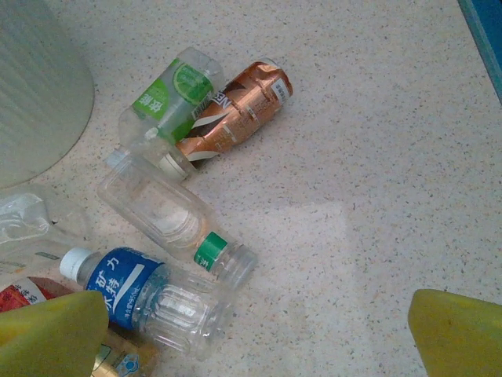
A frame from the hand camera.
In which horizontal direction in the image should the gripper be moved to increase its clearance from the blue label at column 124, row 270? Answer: right
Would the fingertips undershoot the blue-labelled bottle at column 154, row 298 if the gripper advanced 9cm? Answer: yes
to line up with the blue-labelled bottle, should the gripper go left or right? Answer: left
